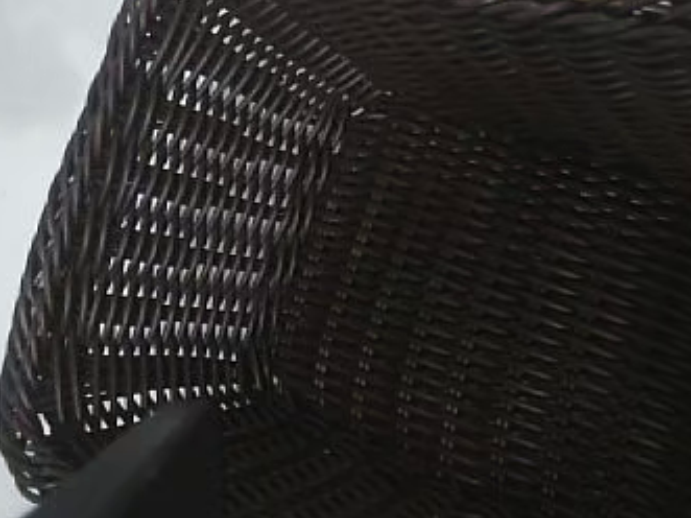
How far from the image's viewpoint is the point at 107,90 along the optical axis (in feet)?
1.18

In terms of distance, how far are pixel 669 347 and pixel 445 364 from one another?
81mm

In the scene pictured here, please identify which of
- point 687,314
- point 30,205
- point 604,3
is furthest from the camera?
point 30,205

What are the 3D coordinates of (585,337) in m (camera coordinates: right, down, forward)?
(0.078, 0.026, 0.342)

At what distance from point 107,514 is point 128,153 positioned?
28.1 cm

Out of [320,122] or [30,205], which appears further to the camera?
[30,205]

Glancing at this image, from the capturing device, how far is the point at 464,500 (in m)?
0.35

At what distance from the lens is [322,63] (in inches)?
15.45

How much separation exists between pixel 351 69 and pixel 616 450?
0.17m

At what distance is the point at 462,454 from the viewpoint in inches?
14.17

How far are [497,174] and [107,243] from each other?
134 mm

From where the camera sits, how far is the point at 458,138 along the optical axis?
1.266 feet

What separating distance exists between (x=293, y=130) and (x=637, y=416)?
0.545ft

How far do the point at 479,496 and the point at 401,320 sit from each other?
69 mm

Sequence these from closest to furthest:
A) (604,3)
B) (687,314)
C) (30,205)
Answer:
1. (604,3)
2. (687,314)
3. (30,205)

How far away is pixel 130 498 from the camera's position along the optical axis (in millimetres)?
100

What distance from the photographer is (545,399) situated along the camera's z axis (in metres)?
0.35

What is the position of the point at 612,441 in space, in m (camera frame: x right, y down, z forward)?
(0.084, 0.058, 0.330)

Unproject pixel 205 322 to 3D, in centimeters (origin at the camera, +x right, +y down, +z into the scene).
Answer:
(-5.0, 2.3, 40.2)

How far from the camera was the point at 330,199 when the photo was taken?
41.2 cm

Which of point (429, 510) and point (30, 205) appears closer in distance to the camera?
point (429, 510)

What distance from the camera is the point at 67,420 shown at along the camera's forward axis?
365 mm
